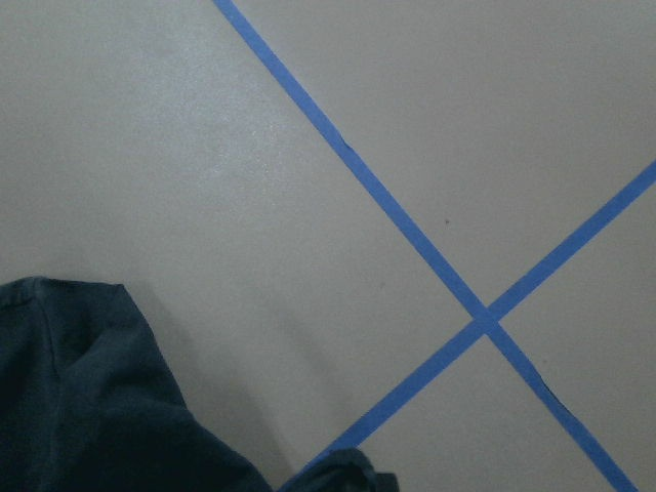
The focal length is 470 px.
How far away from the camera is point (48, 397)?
234 mm

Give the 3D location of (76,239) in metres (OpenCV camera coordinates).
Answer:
(-0.142, -0.003, 0.267)

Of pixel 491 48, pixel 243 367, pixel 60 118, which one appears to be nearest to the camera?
pixel 243 367

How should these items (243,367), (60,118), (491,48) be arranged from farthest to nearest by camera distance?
(491,48) > (60,118) > (243,367)

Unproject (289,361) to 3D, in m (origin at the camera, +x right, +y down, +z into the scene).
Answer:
(-0.022, 0.064, 0.258)

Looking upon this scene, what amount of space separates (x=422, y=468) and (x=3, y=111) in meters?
0.32

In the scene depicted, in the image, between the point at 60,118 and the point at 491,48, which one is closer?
the point at 60,118

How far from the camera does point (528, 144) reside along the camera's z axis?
0.981 feet

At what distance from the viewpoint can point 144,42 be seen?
29.8 cm

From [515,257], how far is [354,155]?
0.11 meters

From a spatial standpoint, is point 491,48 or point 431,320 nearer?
point 431,320

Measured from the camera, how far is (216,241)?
272 mm

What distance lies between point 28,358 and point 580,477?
0.971 ft

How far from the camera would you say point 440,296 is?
0.27 metres

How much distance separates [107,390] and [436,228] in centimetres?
19.5

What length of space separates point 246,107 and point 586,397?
260 millimetres

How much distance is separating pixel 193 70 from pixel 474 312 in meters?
0.23

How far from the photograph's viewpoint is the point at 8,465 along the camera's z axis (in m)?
0.22

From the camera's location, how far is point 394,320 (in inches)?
10.52

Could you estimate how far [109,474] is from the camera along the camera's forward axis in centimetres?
22.1

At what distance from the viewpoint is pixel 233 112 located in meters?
0.29

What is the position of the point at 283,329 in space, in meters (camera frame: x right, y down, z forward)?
(-0.025, 0.047, 0.262)
